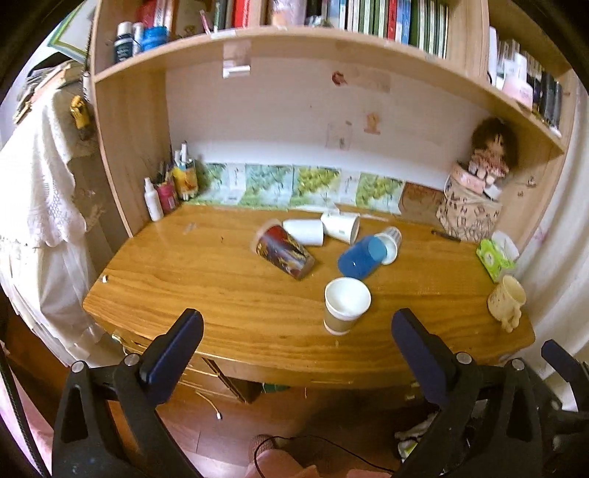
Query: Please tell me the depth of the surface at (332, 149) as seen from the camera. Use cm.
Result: 62.3
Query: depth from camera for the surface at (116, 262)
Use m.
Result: 0.446
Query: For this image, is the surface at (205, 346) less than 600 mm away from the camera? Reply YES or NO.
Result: YES
